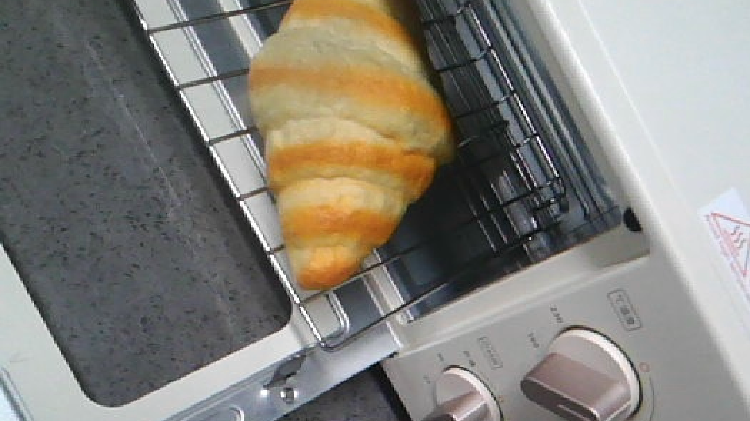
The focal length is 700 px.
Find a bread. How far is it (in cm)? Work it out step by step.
Pixel: (350, 113)
Endpoints: (266, 150), (443, 104)
Apparent size = sqrt((443 - 266)**2 + (150 - 104)**2) = 183 px
Actual size ~ 6.9 cm
Depth = focal length * actual size / apparent size = 700 * 6.9 / 183 = 26.4 cm
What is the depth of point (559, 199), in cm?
41.6
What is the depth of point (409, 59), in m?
0.270
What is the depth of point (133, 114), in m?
0.327
